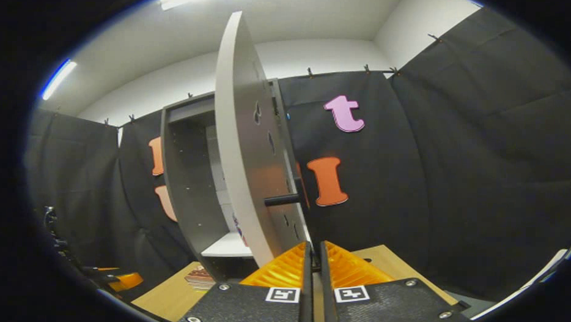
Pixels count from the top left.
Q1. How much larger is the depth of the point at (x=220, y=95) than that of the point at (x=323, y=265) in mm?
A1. 34

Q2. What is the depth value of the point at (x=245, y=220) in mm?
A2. 122

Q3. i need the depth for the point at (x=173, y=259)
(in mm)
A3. 735

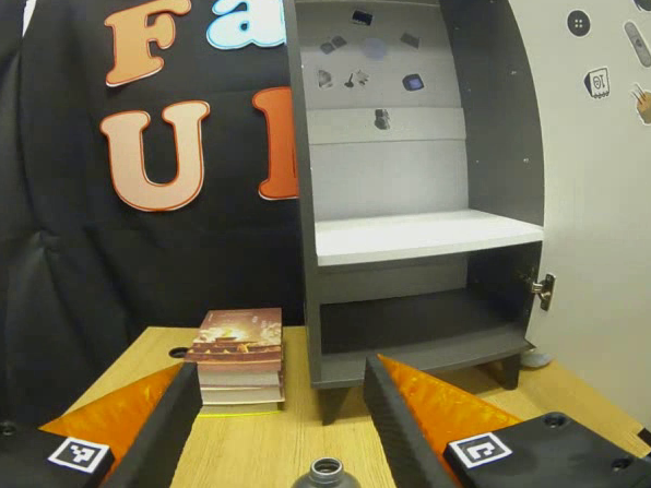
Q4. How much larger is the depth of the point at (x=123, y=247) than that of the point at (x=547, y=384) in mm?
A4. 364

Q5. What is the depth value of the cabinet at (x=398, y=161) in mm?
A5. 717

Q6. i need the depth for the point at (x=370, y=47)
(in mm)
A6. 662

